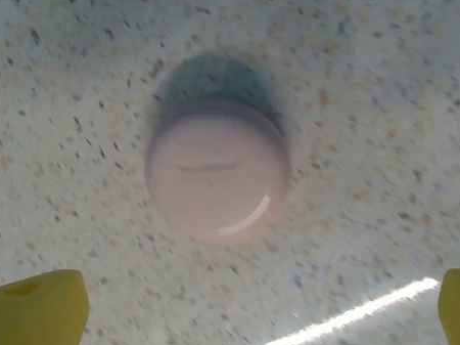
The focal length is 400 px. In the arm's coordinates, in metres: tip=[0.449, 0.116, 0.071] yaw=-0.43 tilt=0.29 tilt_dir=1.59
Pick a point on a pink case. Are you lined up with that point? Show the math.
Pink case: at (218, 170)
Going straight down, the gripper lands at: (277, 220)
Offset right in the picture ≈ -0.017 m
Offset up in the picture ≈ 0.018 m
Picture right, in the arm's axes = (cos(yaw), sin(yaw)) = (cos(-0.43), sin(-0.43)) = (0.909, -0.417)
Picture up, in the arm's axes = (-sin(yaw), cos(yaw)) = (0.417, 0.909)
Move = offset right * picture right + offset up * picture up = -0.017 * (0.909, -0.417) + 0.018 * (0.417, 0.909) = (-0.008, 0.023) m
Target = tip + move = (0.449, 0.116) + (-0.008, 0.023) = (0.441, 0.139) m
Length of the move = sqrt((-0.008)^2 + 0.023^2) = 0.024 m
Lined up (within 0.02 m)? 0.024 >= 0.02, so no
